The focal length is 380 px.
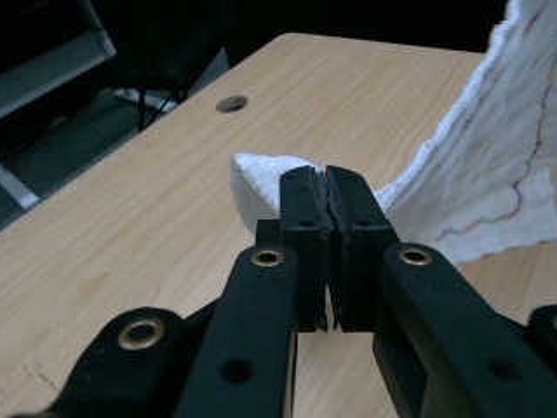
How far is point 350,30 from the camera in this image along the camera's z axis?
1.00 meters

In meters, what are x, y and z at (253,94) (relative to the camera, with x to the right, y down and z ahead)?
(-0.038, -0.176, 0.584)

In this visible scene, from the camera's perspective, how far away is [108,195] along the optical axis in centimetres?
47.1

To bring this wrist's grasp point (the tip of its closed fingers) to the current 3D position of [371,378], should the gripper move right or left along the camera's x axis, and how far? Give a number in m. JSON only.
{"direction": "right", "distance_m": 0.057}

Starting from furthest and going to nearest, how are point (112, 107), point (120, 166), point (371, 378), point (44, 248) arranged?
1. point (112, 107)
2. point (120, 166)
3. point (44, 248)
4. point (371, 378)

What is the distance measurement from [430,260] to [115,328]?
0.192ft

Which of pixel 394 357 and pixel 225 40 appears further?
pixel 225 40

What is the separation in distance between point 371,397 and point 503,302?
0.415ft

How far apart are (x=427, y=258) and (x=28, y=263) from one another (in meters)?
0.45

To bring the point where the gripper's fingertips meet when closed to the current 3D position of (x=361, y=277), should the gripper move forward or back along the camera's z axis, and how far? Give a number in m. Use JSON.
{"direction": "back", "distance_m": 0.024}

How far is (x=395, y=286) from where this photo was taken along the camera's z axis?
0.224 feet

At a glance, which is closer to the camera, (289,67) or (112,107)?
(289,67)

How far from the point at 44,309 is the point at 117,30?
2003mm

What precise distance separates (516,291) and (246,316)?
0.30 m

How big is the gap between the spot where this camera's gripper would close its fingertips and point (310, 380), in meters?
0.21

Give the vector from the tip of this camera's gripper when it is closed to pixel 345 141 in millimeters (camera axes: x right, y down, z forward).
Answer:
(73, -77, 351)

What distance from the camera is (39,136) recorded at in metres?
2.06

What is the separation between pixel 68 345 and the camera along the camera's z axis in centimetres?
33.0

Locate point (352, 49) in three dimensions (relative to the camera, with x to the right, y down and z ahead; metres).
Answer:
(0.125, -0.269, 0.633)

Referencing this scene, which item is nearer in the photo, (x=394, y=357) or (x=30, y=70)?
(x=394, y=357)

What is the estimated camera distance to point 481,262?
31.0cm

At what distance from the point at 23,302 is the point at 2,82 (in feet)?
5.80

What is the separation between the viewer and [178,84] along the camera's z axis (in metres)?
1.29

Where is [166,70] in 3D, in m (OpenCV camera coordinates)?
(-0.379, -0.469, 1.292)

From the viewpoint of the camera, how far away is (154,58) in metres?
1.35

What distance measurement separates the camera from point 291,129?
499mm

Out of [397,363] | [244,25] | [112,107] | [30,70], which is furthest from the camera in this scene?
[112,107]
